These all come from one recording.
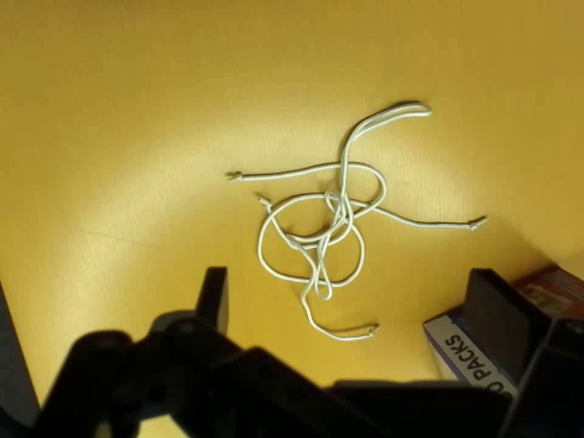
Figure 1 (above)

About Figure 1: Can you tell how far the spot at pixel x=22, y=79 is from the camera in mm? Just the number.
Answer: 508
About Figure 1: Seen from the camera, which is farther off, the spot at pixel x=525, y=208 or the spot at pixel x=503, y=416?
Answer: spot at pixel x=525, y=208
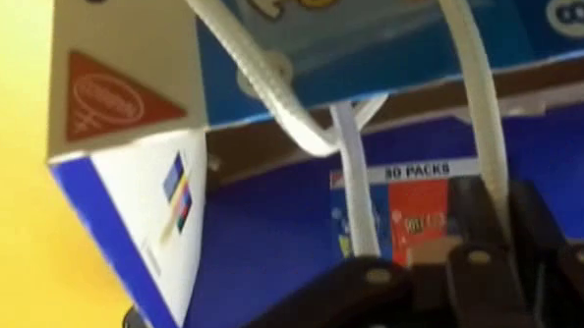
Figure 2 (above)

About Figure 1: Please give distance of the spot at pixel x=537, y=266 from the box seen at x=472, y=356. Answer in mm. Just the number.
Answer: 182
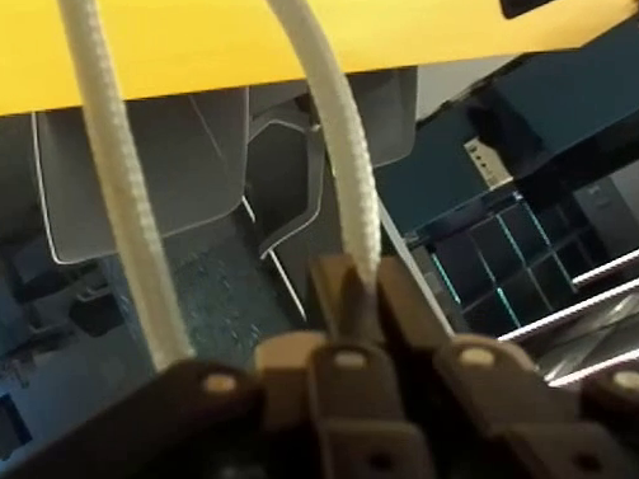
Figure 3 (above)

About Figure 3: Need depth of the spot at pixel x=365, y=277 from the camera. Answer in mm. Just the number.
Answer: 165
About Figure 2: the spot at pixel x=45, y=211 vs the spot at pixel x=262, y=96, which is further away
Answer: spot at pixel x=45, y=211
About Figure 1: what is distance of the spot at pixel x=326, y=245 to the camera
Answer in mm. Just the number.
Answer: 647
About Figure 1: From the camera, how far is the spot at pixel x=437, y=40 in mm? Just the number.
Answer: 570
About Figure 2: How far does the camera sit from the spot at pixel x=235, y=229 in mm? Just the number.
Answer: 334
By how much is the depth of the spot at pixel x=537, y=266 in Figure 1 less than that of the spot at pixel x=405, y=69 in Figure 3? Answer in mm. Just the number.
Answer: 1381
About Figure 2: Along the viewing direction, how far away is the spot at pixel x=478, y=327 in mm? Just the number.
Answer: 99
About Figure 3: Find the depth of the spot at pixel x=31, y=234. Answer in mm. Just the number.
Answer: 4699
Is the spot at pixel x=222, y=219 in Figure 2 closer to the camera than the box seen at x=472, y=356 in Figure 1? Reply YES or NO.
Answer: YES
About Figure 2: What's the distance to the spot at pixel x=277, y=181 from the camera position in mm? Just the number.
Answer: 341
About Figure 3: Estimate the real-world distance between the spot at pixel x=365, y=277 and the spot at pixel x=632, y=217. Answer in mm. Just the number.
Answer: 6971
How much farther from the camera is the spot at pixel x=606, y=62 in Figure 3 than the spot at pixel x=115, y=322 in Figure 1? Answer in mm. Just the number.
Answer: 4296
